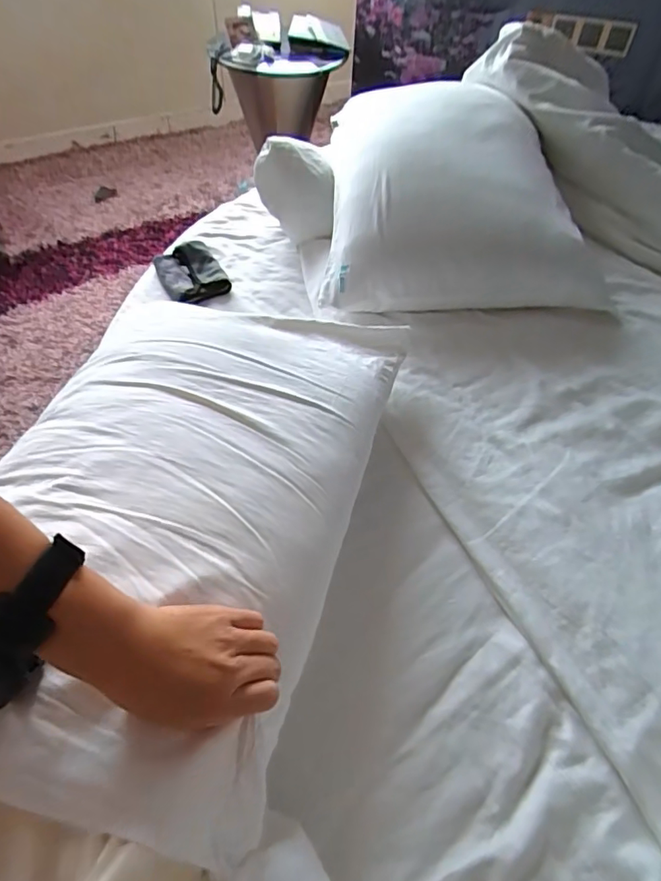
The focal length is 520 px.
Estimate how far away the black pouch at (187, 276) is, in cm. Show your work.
Edges: (176, 246), (205, 300)
Real size ~ 11.6 cm
Size in pixels = sqrt((205 - 176)**2 + (300 - 246)**2) = 61 px
Depth = focal length * real size / size in pixels = 520 * 11.6 / 61 = 98.9 cm
